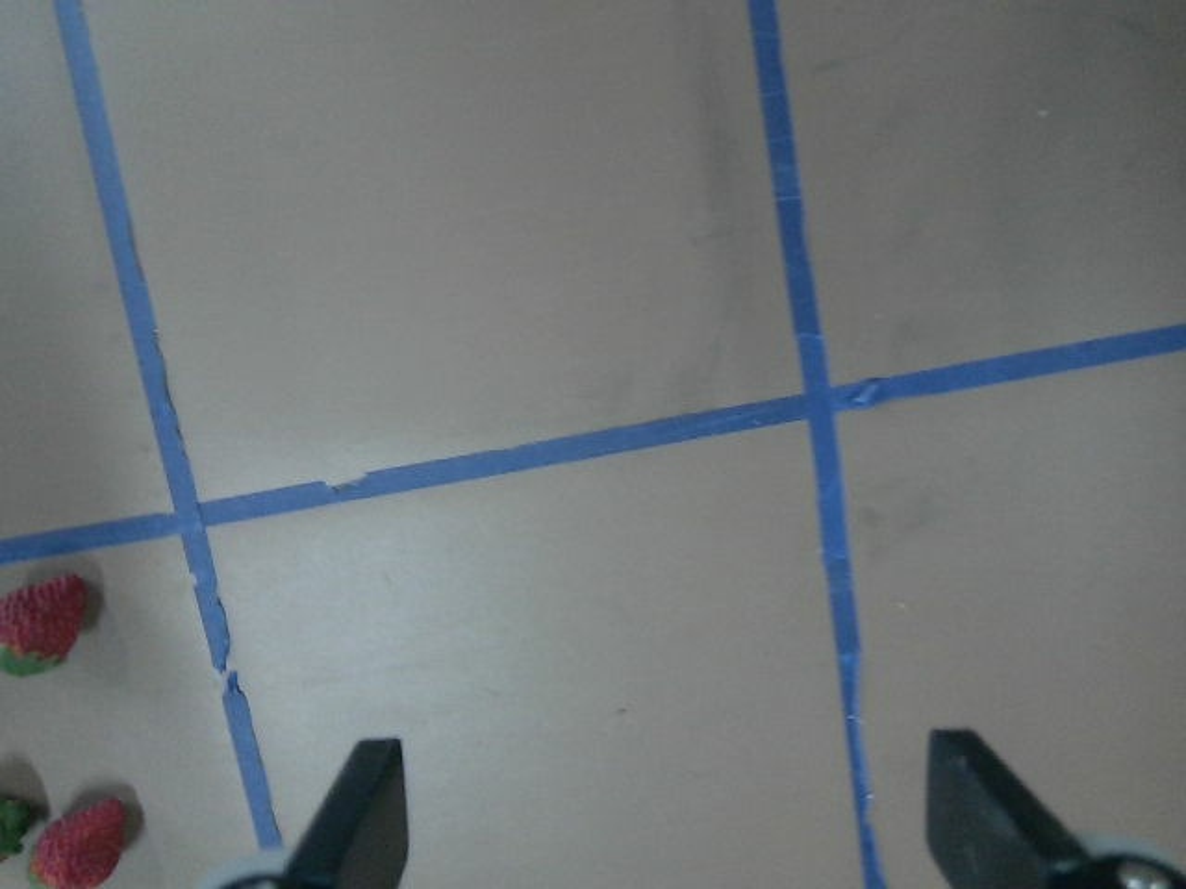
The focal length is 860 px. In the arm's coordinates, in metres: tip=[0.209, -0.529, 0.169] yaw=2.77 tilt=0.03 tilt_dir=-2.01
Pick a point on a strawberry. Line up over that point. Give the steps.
Strawberry: pixel (43, 612)
Where the gripper would land: (630, 563)
Error right in the image ≈ -0.217 m
Error up in the image ≈ -0.008 m
Image right, in the arm's axes = (cos(yaw), sin(yaw)) = (cos(2.77), sin(2.77)) = (-0.932, 0.363)
Image up, in the arm's axes = (-sin(yaw), cos(yaw)) = (-0.363, -0.932)
Move = error right · image right + error up · image up = -0.217 · (-0.932, 0.363) + (-0.008) · (-0.363, -0.932) = (0.205, -0.071) m
Goal = tip + move = (0.209, -0.529) + (0.205, -0.071) = (0.414, -0.600) m
Distance to move = √(0.205² + (-0.071)²) = 0.217 m
Lined up before the move (within 0.02 m)? 0.217 ≥ 0.02, so no
